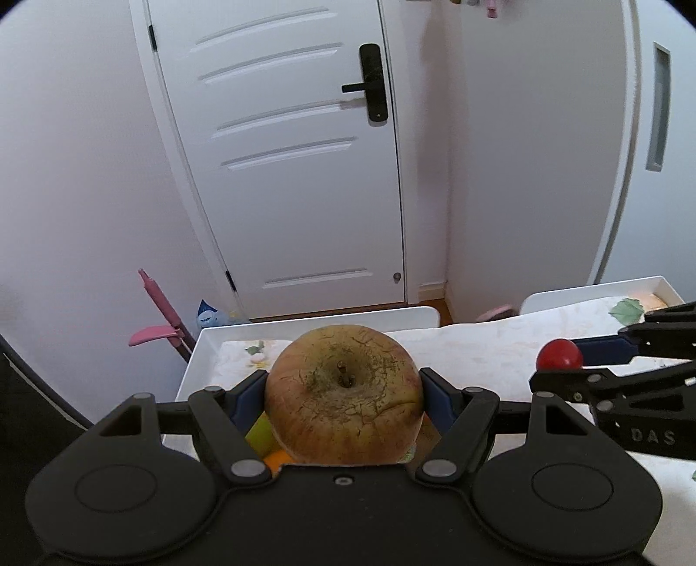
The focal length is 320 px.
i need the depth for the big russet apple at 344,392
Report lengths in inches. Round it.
Maybe 5 in.

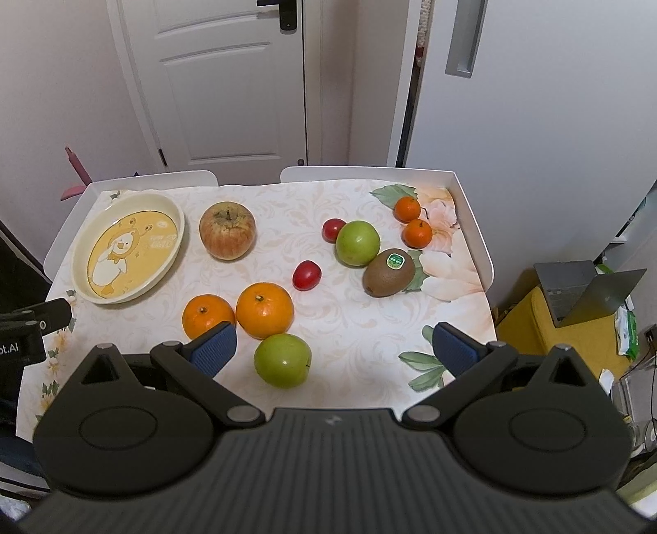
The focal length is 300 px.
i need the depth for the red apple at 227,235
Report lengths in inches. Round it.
Maybe 13 in.

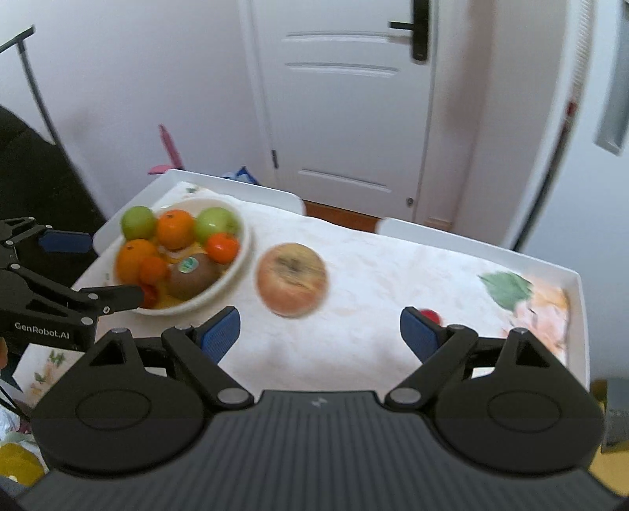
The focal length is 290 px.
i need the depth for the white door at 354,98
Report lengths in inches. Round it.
Maybe 43 in.

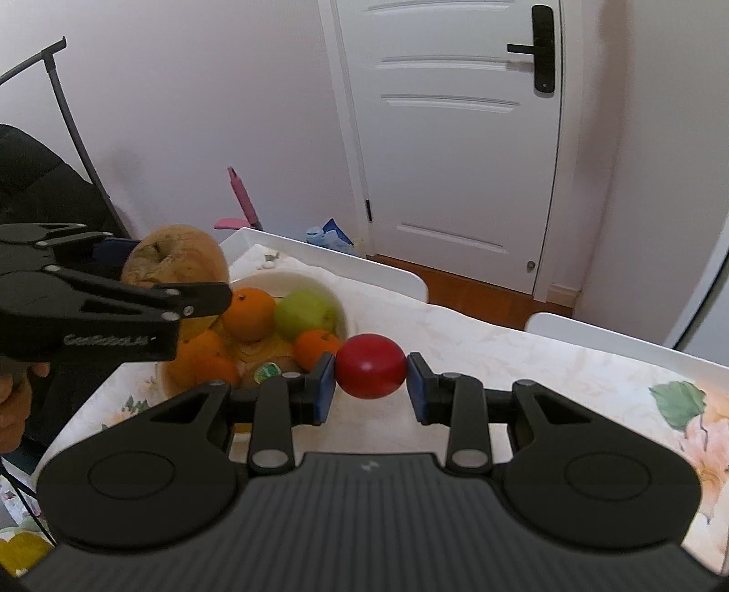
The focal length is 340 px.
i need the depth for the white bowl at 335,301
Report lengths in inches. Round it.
Maybe 13 in.

